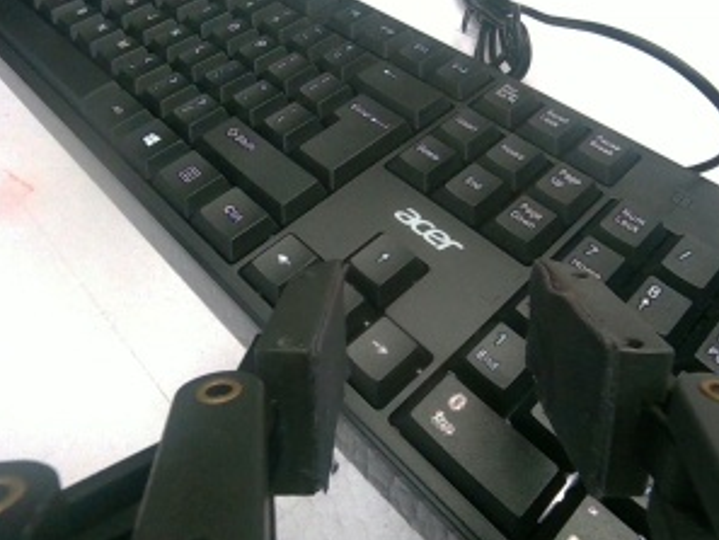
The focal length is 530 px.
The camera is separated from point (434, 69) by 0.194 metres.
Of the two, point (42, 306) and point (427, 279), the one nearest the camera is point (427, 279).
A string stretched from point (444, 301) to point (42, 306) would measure 0.122 metres.
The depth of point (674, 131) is 0.197 metres.
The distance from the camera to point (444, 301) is 0.138 metres.
